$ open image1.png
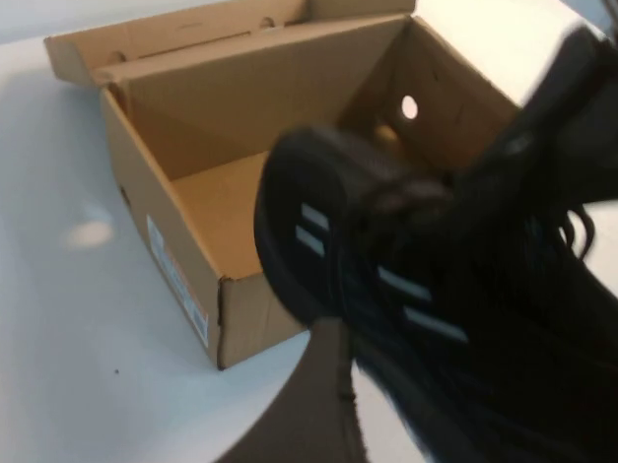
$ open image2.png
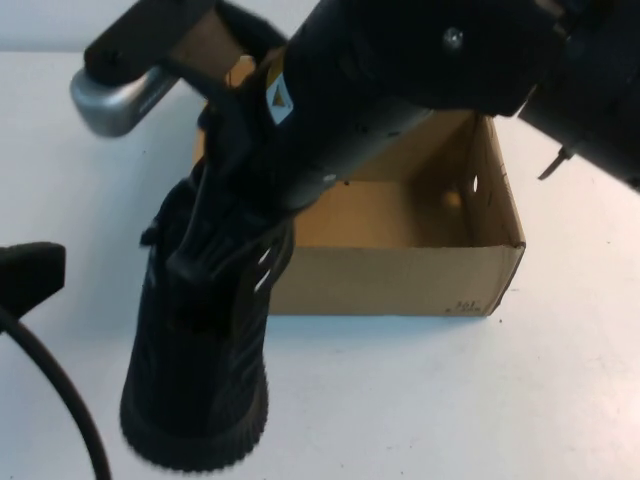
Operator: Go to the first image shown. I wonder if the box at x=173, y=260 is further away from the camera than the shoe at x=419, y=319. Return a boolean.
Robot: True
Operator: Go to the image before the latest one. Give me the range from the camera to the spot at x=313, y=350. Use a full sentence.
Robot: The camera's distance to the spot at x=313, y=350 comes out to 9.9 cm.
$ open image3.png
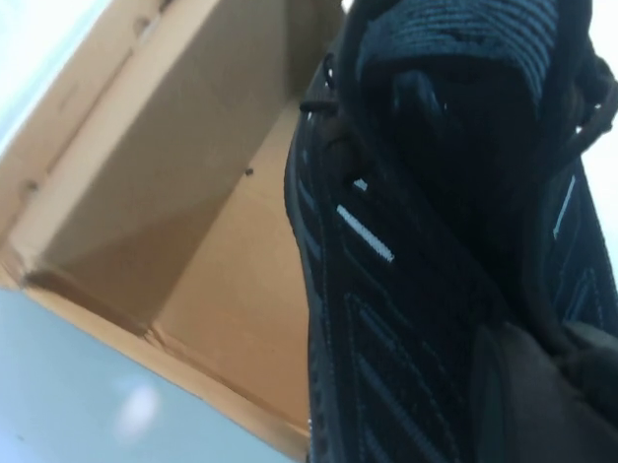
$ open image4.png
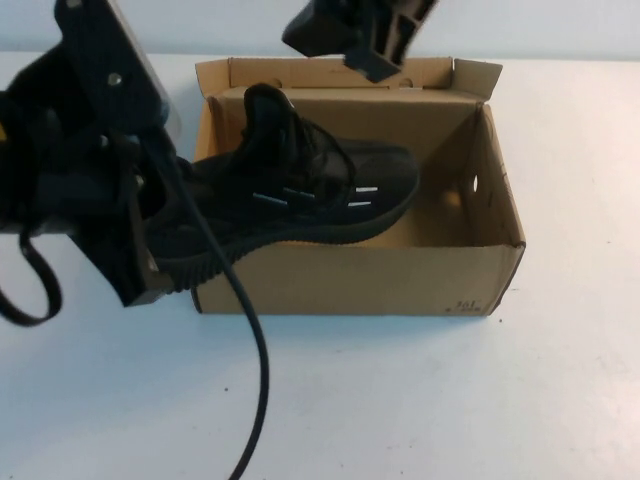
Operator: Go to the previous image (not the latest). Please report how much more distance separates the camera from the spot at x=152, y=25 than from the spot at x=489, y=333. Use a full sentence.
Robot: Relative to the spot at x=489, y=333, the spot at x=152, y=25 is further back by 48.1 cm.
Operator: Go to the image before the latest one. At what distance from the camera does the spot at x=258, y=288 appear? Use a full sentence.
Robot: Along the camera's viewing axis, the spot at x=258, y=288 is 45.2 cm out.
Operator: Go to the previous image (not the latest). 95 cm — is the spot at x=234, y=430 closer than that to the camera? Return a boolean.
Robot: True
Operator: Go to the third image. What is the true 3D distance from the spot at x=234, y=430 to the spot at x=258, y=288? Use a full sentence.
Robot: The spot at x=234, y=430 and the spot at x=258, y=288 sit about 10.4 cm from each other.
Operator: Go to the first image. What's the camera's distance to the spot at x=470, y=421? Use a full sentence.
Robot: Measured from the camera, the spot at x=470, y=421 is 22.2 cm away.
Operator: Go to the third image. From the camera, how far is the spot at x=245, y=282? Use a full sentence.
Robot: The z-distance from the camera to the spot at x=245, y=282 is 45.7 cm.
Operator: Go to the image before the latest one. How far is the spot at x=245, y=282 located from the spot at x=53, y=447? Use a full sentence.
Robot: The distance from the spot at x=245, y=282 to the spot at x=53, y=447 is 19.2 cm.
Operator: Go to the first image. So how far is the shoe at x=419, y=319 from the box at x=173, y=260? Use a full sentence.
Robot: The shoe at x=419, y=319 and the box at x=173, y=260 are 26.9 cm apart.
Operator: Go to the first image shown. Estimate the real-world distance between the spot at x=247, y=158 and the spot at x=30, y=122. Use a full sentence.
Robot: The spot at x=247, y=158 and the spot at x=30, y=122 are 22.3 cm apart.
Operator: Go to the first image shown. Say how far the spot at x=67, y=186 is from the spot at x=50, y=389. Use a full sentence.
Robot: Between the spot at x=67, y=186 and the spot at x=50, y=389, the distance is 20.4 cm.
